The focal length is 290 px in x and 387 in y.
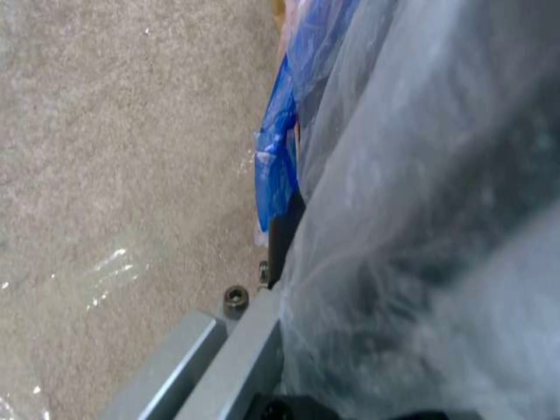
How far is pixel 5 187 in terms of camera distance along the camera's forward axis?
0.31 metres

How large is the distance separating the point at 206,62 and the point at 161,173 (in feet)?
0.41

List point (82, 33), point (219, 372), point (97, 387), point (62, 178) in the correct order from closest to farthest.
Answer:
1. point (219, 372)
2. point (97, 387)
3. point (62, 178)
4. point (82, 33)

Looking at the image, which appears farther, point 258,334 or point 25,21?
point 25,21

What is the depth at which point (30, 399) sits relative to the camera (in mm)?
270

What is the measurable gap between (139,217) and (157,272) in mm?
52

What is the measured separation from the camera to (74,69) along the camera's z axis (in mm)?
343

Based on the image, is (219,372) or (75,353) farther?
(75,353)

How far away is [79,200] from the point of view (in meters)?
0.31

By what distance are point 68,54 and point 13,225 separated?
164mm

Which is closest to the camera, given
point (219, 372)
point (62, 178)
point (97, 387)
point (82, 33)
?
point (219, 372)

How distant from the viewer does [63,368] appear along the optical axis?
277 mm

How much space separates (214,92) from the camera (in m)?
0.36

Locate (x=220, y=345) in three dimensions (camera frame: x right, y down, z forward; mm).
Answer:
(-18, 30, 85)

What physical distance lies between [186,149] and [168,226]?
0.239 ft

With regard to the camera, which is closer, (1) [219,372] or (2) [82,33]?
(1) [219,372]

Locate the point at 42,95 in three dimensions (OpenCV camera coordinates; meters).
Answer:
(-0.280, -0.102, 0.331)

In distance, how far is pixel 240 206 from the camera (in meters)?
0.33

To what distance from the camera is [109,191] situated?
31.6 centimetres

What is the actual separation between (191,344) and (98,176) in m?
0.31

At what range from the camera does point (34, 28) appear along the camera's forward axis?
1.134 feet

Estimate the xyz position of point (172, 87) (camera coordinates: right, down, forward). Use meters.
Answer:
(-0.133, -0.115, 0.354)

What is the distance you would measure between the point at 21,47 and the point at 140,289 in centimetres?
26.9
